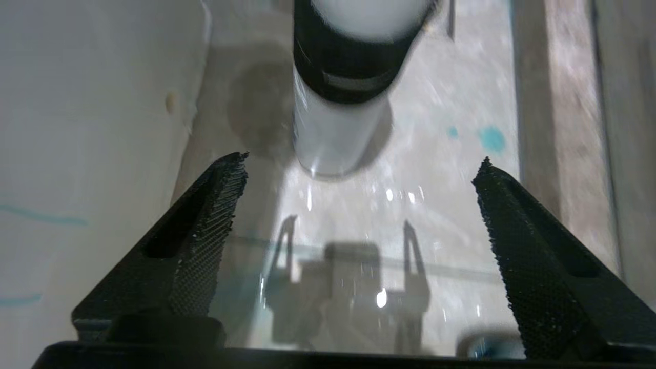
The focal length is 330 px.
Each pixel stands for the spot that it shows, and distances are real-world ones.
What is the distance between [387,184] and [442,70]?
0.137 m

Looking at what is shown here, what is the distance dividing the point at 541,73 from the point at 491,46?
67 mm

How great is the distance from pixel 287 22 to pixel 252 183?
6.69 inches

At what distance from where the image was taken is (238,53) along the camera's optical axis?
0.317 meters

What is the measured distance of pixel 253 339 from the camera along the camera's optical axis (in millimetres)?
250

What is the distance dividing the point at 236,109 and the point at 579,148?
0.986 feet

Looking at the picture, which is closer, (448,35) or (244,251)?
(244,251)

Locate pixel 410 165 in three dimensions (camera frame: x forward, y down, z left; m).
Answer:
(0.306, -0.017, -0.074)

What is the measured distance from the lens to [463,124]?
0.322 metres

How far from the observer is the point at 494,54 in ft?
1.142

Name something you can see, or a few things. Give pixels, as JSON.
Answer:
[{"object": "black band", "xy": [342, 92]}]

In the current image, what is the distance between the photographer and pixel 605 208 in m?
0.260

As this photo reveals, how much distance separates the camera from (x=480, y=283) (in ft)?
0.924

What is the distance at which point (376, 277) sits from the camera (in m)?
0.274

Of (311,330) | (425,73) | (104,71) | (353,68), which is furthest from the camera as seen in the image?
(425,73)

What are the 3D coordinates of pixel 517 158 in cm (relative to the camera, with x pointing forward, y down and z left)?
(31.8, -2.5, -18.2)

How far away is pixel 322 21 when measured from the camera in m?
0.124

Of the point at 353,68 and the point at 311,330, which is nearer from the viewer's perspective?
the point at 353,68
